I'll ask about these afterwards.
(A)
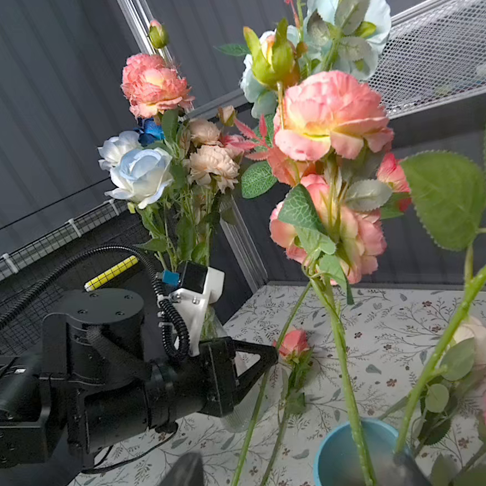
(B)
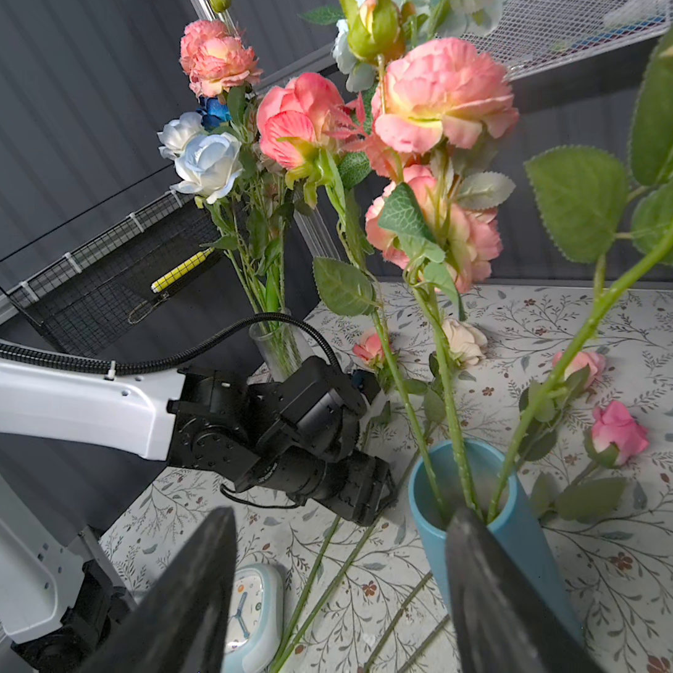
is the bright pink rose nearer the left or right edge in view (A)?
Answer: Right.
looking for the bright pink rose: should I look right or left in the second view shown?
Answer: Right.
